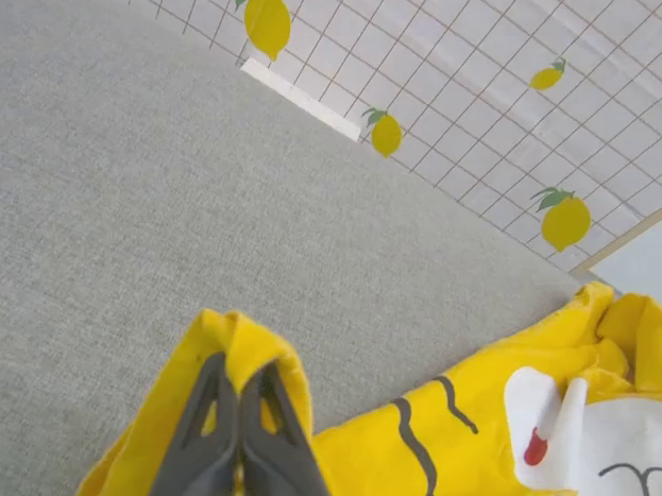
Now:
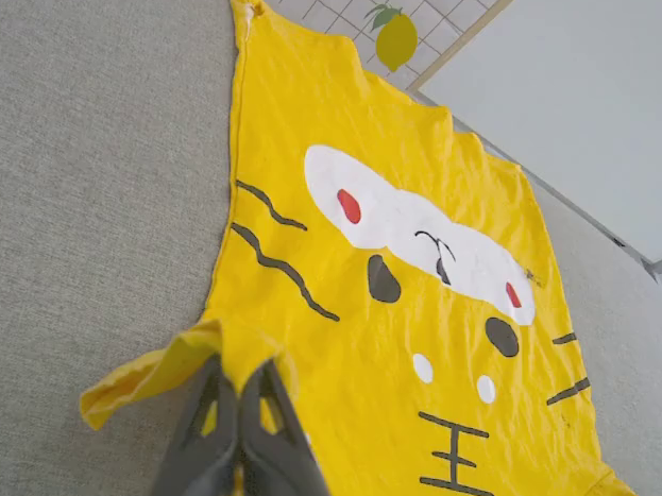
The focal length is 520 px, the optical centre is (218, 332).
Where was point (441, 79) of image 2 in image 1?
[616, 260]
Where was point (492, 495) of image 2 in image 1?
out of view
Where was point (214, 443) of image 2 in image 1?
on the gripper
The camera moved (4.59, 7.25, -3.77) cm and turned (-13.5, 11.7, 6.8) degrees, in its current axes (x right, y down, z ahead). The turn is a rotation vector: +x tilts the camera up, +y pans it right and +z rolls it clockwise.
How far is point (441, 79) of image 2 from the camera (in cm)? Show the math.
Same point in image 1: (616, 260)
Lens distortion: too large to triangulate
Depth ≈ 114.6 cm
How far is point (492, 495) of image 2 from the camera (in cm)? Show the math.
Same point in image 1: out of view, so can't triangulate
Depth ≈ 29.8 cm
